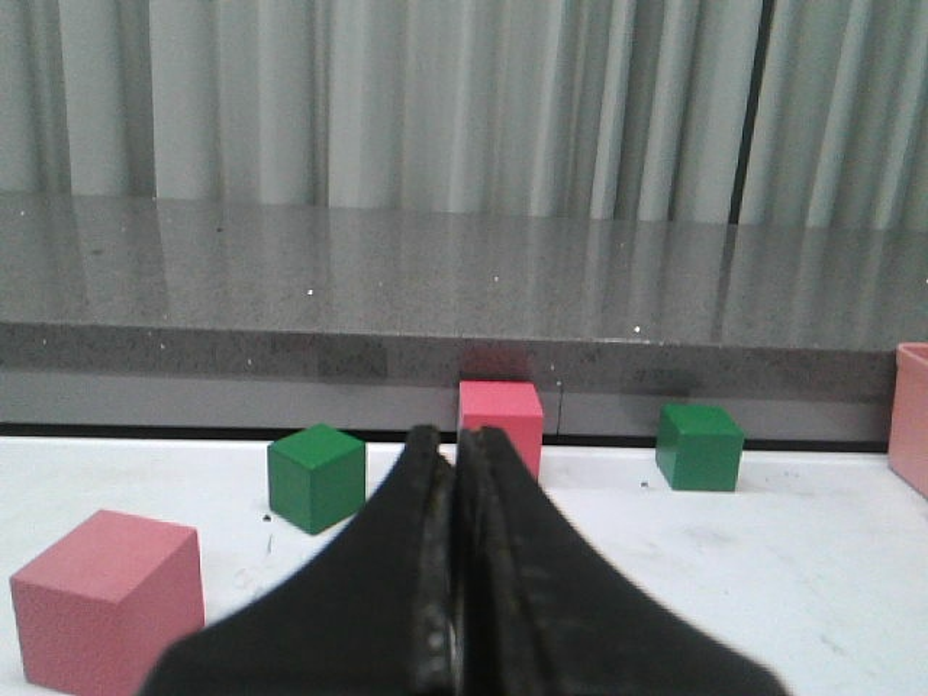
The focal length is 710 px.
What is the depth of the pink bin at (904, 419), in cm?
55.6
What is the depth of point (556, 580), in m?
0.07
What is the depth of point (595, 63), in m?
1.14
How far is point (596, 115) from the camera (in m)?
1.16
